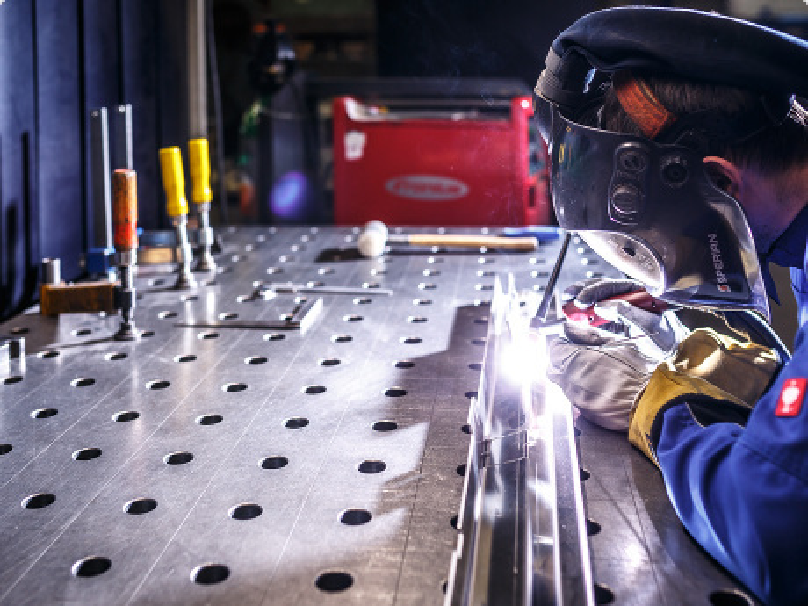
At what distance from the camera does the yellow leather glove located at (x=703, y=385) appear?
About 1.371 m.
